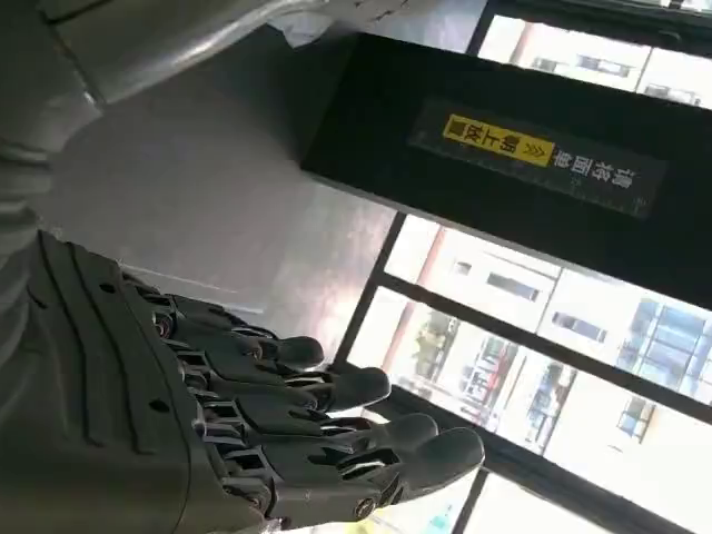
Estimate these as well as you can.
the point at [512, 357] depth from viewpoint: 242.2 centimetres
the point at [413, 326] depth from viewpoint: 260.8 centimetres
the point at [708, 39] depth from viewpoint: 213.8 centimetres
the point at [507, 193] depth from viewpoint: 37.1 centimetres
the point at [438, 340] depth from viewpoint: 255.1 centimetres
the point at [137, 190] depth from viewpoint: 29.4 centimetres
